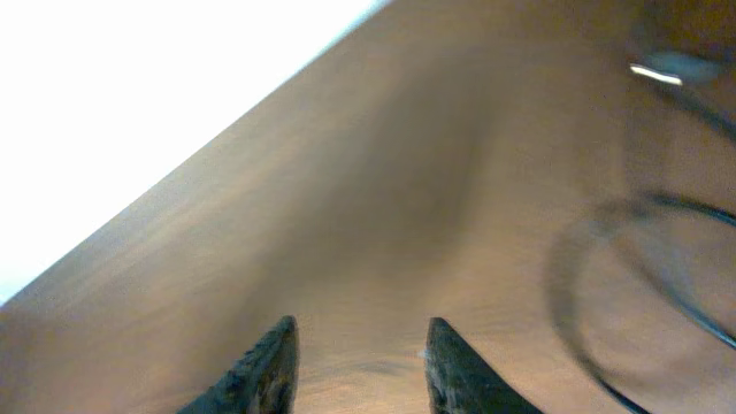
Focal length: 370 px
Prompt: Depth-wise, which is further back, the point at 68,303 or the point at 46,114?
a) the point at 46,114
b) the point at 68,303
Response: b

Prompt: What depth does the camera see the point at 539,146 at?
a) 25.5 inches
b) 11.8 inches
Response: b

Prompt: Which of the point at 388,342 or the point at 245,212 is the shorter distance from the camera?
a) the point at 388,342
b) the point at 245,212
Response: a

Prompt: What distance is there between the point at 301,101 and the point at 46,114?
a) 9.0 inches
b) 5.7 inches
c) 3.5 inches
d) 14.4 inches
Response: d

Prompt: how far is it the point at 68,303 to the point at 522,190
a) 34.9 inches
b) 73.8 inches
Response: a

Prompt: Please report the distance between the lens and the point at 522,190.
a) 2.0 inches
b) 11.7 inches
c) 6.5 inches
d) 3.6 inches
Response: b

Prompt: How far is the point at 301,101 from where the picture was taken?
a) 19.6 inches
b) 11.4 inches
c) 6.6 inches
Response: a

